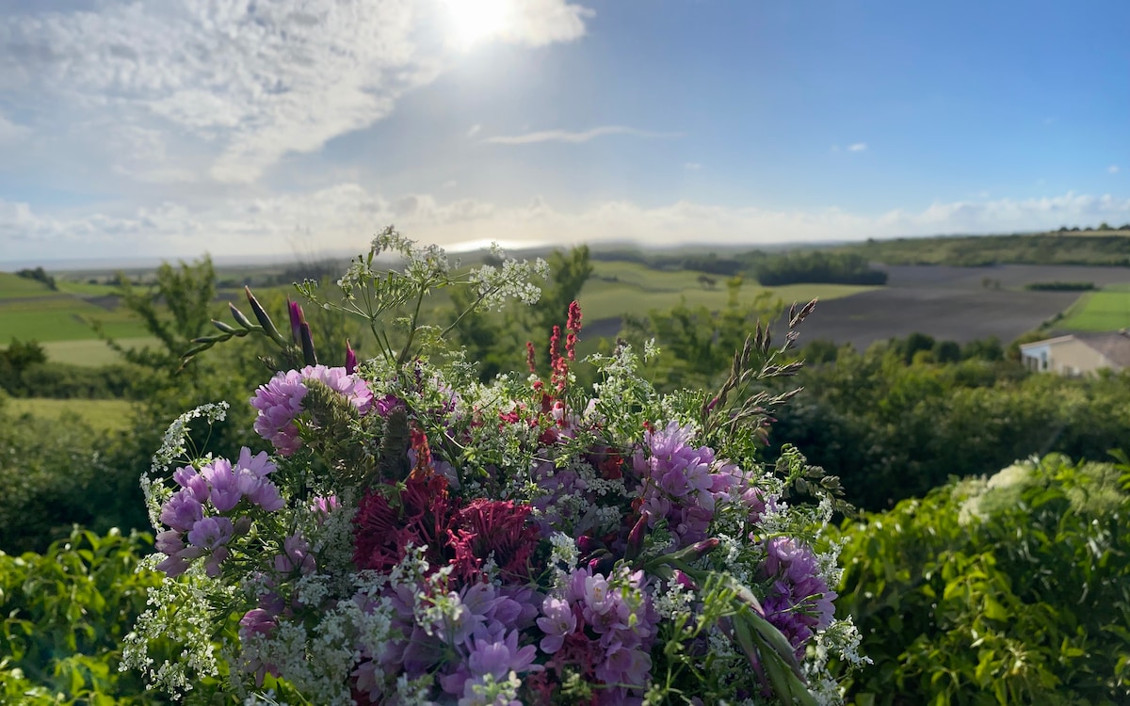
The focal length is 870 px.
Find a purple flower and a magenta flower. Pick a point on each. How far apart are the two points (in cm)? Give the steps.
Purple flower: pixel (682, 481), depth: about 44.2 cm
Magenta flower: pixel (292, 396), depth: about 44.6 cm
Difference in the image plane: about 20.4 cm
Depth difference = 44.6 - 44.2 = 0.4 cm
Straight-line distance = sqrt(difference in the image plane^2 + depth difference^2) = sqrt(20.4^2 + 0.4^2) = 20.4 cm
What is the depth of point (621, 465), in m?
0.465
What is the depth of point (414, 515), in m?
0.423
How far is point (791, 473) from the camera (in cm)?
46.8
